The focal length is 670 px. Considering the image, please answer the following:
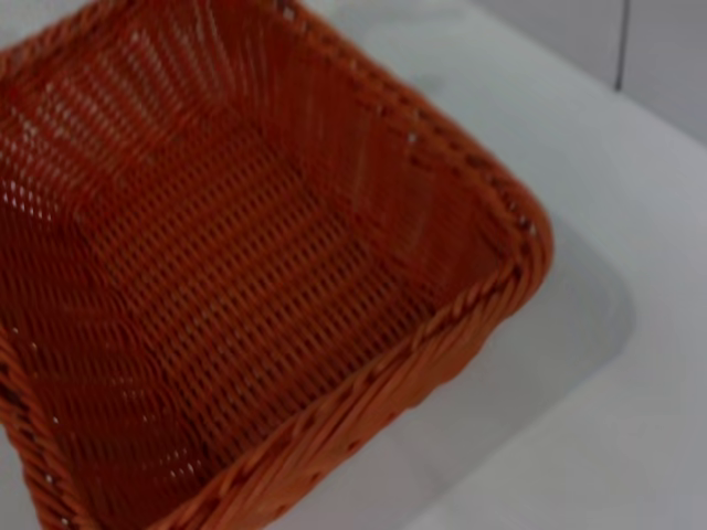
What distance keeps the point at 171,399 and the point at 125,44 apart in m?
0.19

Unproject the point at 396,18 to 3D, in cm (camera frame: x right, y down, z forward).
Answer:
(2.2, -15.8, 42.7)

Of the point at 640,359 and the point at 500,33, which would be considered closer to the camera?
the point at 640,359

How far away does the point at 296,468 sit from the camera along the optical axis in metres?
0.20

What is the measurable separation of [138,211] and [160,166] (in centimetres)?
3.2

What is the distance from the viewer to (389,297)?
32.2 centimetres

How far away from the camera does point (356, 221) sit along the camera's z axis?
1.124 ft

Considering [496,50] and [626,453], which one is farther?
[496,50]

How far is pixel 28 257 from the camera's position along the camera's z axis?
1.107ft

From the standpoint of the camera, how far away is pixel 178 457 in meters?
0.29

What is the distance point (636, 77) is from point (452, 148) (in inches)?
5.52

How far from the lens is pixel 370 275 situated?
0.33 m

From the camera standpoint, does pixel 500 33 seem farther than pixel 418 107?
Yes

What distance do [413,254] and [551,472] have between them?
0.368 ft

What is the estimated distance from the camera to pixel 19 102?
0.35 meters

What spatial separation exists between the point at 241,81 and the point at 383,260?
144 millimetres

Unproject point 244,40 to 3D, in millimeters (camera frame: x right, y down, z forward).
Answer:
(-64, -124, 369)

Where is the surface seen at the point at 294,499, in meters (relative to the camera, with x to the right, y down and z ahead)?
(-0.028, 0.097, 0.279)

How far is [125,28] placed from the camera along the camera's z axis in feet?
1.19

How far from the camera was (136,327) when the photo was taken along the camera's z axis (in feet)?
1.13

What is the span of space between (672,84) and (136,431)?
297 mm
